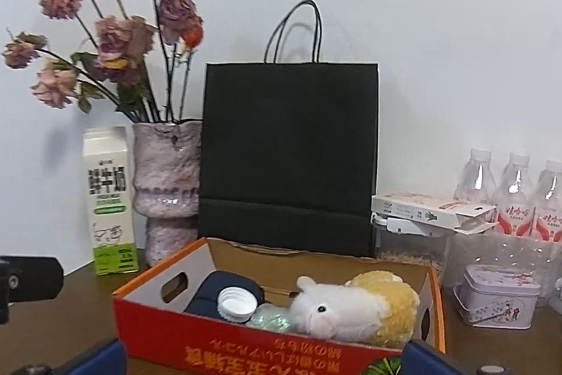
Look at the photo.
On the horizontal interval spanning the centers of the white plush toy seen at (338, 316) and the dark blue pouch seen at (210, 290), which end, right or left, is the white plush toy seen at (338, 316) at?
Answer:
Right.
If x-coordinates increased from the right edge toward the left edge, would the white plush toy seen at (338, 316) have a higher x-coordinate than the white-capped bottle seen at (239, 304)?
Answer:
No.
